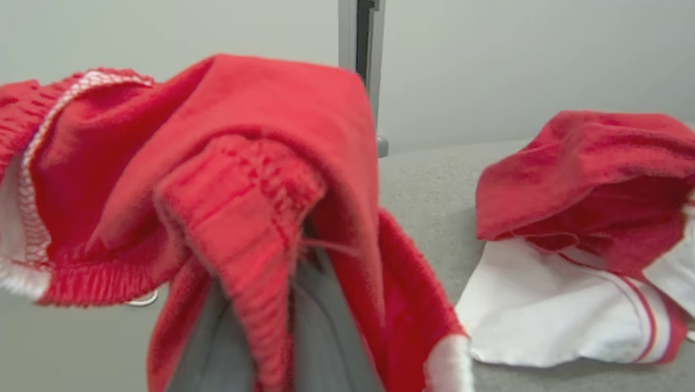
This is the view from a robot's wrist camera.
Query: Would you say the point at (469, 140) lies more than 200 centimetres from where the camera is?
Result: nope
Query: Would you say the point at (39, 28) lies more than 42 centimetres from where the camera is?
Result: yep
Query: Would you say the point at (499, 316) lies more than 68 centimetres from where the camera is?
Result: nope
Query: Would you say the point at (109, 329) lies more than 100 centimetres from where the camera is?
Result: nope
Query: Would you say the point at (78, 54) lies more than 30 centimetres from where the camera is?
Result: yep
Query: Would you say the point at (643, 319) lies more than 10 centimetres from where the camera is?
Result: yep
